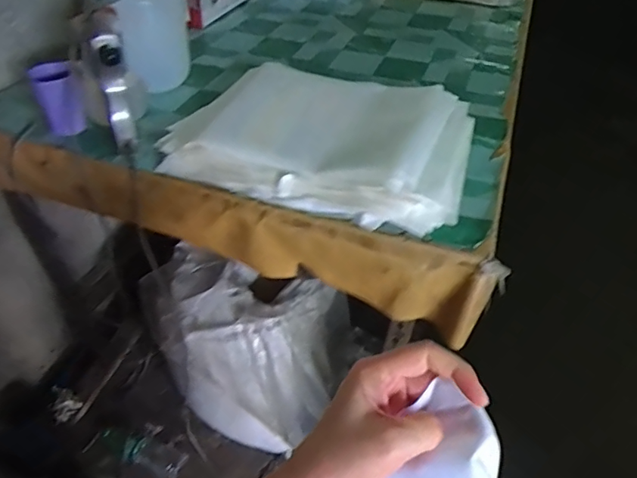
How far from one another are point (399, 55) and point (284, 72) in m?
0.32

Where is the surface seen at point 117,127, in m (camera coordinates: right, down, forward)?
(-0.324, -0.180, 0.795)

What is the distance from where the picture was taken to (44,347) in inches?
47.20

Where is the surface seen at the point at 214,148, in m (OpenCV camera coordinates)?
(-0.154, -0.134, 0.731)

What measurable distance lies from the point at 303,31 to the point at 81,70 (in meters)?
0.62

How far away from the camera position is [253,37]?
1.34 m

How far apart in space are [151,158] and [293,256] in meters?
0.28

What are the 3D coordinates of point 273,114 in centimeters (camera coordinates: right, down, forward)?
(-7.5, -20.8, 82.5)

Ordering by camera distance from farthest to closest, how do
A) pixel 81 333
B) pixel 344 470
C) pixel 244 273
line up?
pixel 81 333, pixel 244 273, pixel 344 470

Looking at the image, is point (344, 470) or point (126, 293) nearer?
point (344, 470)

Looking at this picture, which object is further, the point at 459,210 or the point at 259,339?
the point at 259,339

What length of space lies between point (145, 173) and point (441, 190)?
0.44 metres

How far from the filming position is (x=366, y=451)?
278 millimetres

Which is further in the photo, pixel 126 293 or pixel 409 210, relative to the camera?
pixel 126 293

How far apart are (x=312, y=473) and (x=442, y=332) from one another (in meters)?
0.45

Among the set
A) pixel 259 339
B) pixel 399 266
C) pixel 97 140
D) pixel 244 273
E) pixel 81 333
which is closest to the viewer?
pixel 399 266

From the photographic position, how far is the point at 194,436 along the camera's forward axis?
4.010 ft

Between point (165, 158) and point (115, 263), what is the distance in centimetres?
59.9

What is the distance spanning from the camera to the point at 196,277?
42.43 inches

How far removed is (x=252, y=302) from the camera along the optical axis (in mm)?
1066

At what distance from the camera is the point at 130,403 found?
1254 millimetres

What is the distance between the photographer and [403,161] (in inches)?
28.12

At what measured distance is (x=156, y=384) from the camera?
1.29m
